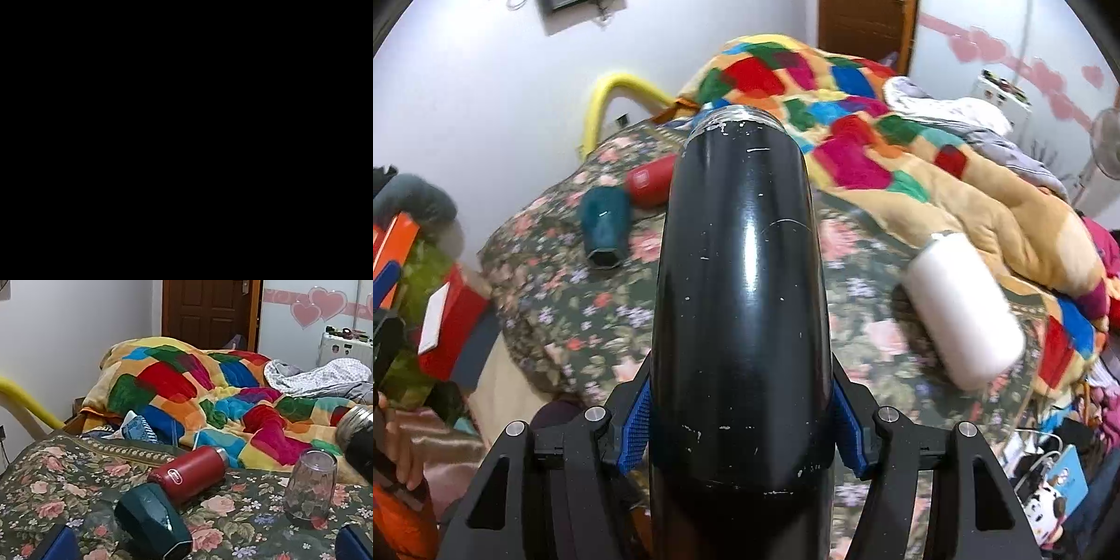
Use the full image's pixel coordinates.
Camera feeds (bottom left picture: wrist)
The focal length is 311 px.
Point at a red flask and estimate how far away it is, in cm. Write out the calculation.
Position in the image: (187, 472)
Opposite edges: (181, 455), (200, 494)
Span in pixels = √((200 - 181)² + (494 - 455)²) = 43 px
Actual span ≈ 6.1 cm
Depth = focal length × actual span / span in pixels = 311 × 6.1 / 43 = 44.1 cm
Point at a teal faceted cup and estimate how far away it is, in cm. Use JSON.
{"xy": [155, 526], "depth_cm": 33.2}
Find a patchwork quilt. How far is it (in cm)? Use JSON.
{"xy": [206, 396], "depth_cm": 94.3}
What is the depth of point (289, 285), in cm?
198.5
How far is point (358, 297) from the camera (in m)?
1.887
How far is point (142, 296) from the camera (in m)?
2.588
